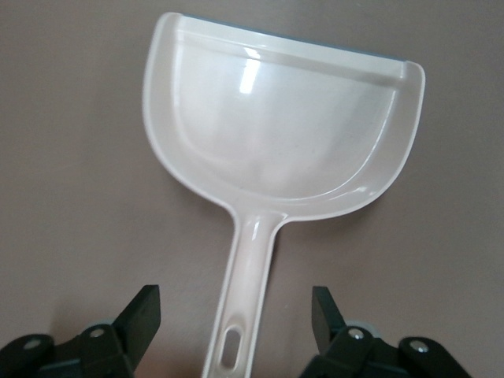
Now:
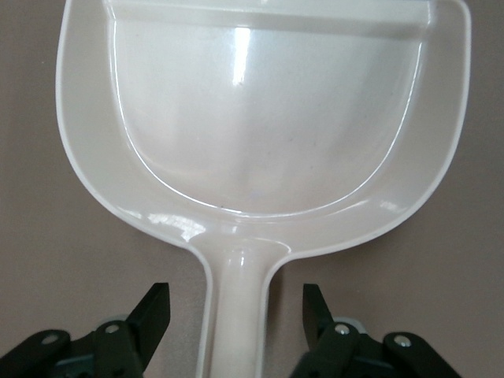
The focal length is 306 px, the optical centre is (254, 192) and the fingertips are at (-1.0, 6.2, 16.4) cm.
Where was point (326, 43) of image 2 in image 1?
[328, 83]
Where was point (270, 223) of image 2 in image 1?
[275, 203]
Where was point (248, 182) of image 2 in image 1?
[262, 172]
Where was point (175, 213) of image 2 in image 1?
[209, 187]
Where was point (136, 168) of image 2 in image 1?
[184, 153]
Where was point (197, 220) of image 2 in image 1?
[224, 194]
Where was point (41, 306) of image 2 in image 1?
[95, 249]
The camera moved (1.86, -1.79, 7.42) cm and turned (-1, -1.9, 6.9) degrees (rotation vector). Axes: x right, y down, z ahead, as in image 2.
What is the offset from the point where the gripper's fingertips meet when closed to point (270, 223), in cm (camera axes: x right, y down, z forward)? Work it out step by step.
Match in image 1: (275, 203)
Lens distortion: small
With the camera's turn undone = (275, 203) rotated by (1, 1.9, -6.9) degrees = (286, 194)
Disparity in y = 194 - 223 = -29 px
Pixels from centre = 194 - 192 = 2 px
Depth = (focal length × move down - pixels from centre × move ahead) / disparity = (306 × (-1.79) - 2 × 7.42) / (-29) = (-547.74 - 14.84) / (-29) = -562.58 / (-29) = 19.4 cm
Right of the camera = (x - centre x) × depth / focal length = (270 - 254) × 19.4 / 306 = 1.0 cm
Down from the camera = (y - centre y) × depth / focal length = (223 - 192) × 19.4 / 306 = 2.0 cm
From the fingertips = (right, down, depth) - fingertips = (1.0, 2.0, 19.4) - (-1.0, 6.2, 16.4) = (2.0, -4.2, 3.0) cm
Would closing now pinch that exact spot? no
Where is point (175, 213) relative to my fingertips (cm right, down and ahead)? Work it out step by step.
Match in image 1: (209, 187)
Lens distortion: small
With the camera's turn undone = (209, 187) rotated by (1, 1.9, -6.9) degrees = (219, 187)
Disparity in x = 219 - 175 = 44 px
Pixels from centre = 219 - 254 = -35 px
Depth = (focal length × move right - pixels from centre × move ahead) / disparity = (306 × 1.86 - (-35) × 7.42) / 44 = (569.16 - (-259.7)) / 44 = 828.86 / 44 = 18.8 cm
Right of the camera = (x - centre x) × depth / focal length = (175 - 254) × 18.8 / 306 = -4.9 cm
Down from the camera = (y - centre y) × depth / focal length = (213 - 192) × 18.8 / 306 = 1.3 cm
From the fingertips = (right, down, depth) - fingertips = (-4.9, 1.3, 18.8) - (-1.0, 6.2, 16.4) = (-3.9, -4.9, 2.4) cm
Would closing now pinch that exact spot? no
